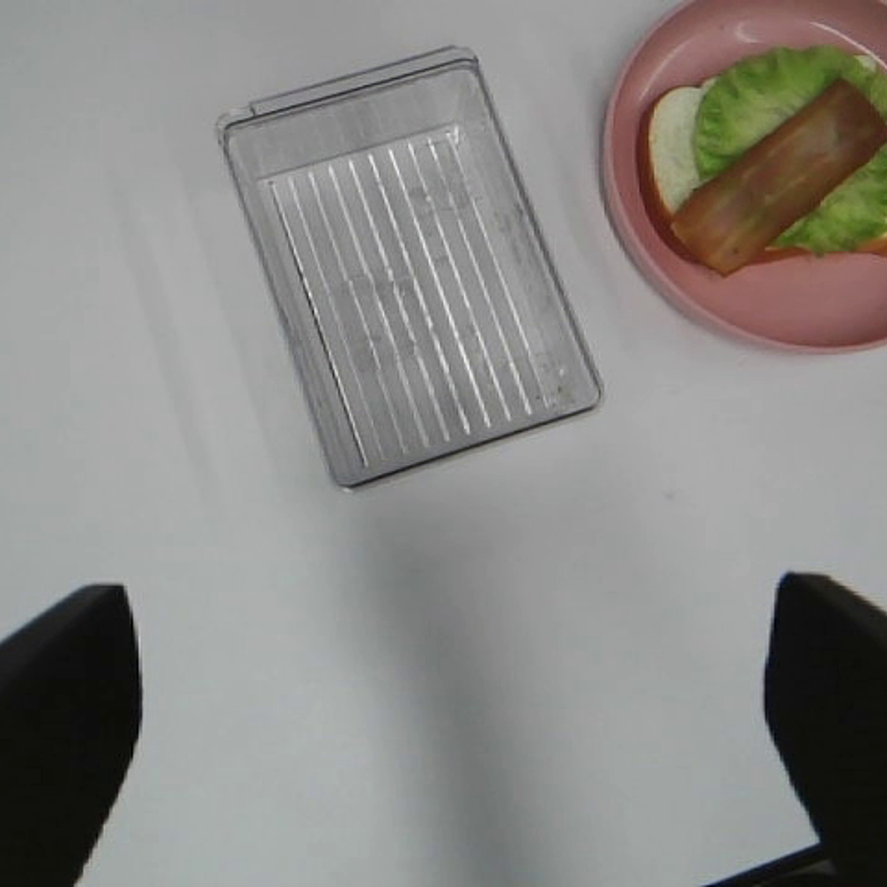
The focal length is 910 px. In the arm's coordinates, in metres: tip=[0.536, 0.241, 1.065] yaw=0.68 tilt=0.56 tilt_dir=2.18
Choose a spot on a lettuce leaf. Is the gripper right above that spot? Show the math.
Lettuce leaf: at (760, 91)
Spot straight below the gripper: (403, 598)
Offset right in the image ≈ 0.180 m
Offset up in the image ≈ 0.264 m
Image right, in the arm's axes = (cos(yaw), sin(yaw)) = (cos(0.68), sin(0.68)) = (0.778, 0.629)
Image up, in the arm's axes = (-sin(yaw), cos(yaw)) = (-0.629, 0.778)
Move = offset right · image right + offset up · image up = 0.180 · (0.778, 0.629) + 0.264 · (-0.629, 0.778) = (-0.026, 0.319) m
Target = tip + move = (0.536, 0.241) + (-0.026, 0.319) = (0.510, 0.560) m
Length of the move = √((-0.026)² + 0.319²) = 0.320 m
Lined up (within 0.02 m)? 0.320 ≥ 0.02, so no
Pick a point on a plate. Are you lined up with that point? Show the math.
Plate: at (834, 303)
Spot straight below the gripper: (403, 598)
Offset right in the image ≈ 0.222 m
Offset up in the image ≈ 0.156 m
Image right, in the arm's axes = (cos(yaw), sin(yaw)) = (cos(0.68), sin(0.68)) = (0.778, 0.629)
Image up, in the arm's axes = (-sin(yaw), cos(yaw)) = (-0.629, 0.778)
Move = offset right · image right + offset up · image up = 0.222 · (0.778, 0.629) + 0.156 · (-0.629, 0.778) = (0.075, 0.261) m
Target = tip + move = (0.536, 0.241) + (0.075, 0.261) = (0.611, 0.502) m
Length of the move = √(0.075² + 0.261²) = 0.272 m
Lined up (within 0.02 m)? 0.272 ≥ 0.02, so no
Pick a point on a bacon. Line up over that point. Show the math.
Bacon: at (780, 180)
Spot straight below the gripper: (403, 598)
Offset right in the image ≈ 0.185 m
Offset up in the image ≈ 0.212 m
Image right, in the arm's axes = (cos(yaw), sin(yaw)) = (cos(0.68), sin(0.68)) = (0.778, 0.629)
Image up, in the arm's axes = (-sin(yaw), cos(yaw)) = (-0.629, 0.778)
Move = offset right · image right + offset up · image up = 0.185 · (0.778, 0.629) + 0.212 · (-0.629, 0.778) = (0.011, 0.281) m
Target = tip + move = (0.536, 0.241) + (0.011, 0.281) = (0.547, 0.522) m
Length of the move = √(0.011² + 0.281²) = 0.281 m
Lined up before the move (within 0.02 m)? 0.281 ≥ 0.02, so no
